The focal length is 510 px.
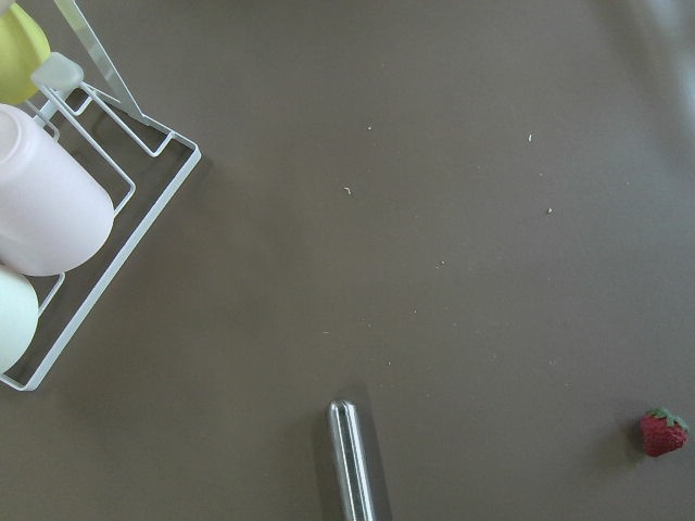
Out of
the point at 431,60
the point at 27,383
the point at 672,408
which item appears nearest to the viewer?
the point at 27,383

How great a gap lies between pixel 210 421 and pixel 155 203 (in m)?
0.18

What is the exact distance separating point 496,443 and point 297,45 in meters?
0.39

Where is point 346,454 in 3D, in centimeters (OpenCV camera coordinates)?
(-0.1, 13.9, 36.6)

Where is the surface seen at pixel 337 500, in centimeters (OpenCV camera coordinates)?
(-0.8, 17.3, 36.7)

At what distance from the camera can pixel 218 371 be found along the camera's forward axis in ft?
1.26

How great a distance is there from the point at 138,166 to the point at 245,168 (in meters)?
0.09

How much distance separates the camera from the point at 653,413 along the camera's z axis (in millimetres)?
385

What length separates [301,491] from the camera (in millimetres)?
367

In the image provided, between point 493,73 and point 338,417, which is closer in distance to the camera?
point 338,417

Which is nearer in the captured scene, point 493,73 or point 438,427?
point 438,427

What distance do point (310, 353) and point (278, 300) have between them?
4.9cm

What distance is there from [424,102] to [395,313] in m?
0.20

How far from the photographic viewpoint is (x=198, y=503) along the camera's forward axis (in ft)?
1.18

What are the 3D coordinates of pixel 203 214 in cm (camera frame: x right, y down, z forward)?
(-12.0, -4.1, 41.8)

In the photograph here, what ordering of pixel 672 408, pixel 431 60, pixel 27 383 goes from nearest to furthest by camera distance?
1. pixel 27 383
2. pixel 672 408
3. pixel 431 60

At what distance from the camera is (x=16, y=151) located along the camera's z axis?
0.25 m

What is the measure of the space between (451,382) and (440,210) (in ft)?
0.47

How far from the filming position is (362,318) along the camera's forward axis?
15.92 inches

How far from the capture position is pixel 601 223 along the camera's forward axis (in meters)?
0.44

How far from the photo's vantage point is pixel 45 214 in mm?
276

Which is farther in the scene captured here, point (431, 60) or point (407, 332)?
point (431, 60)

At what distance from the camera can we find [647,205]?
1.479ft
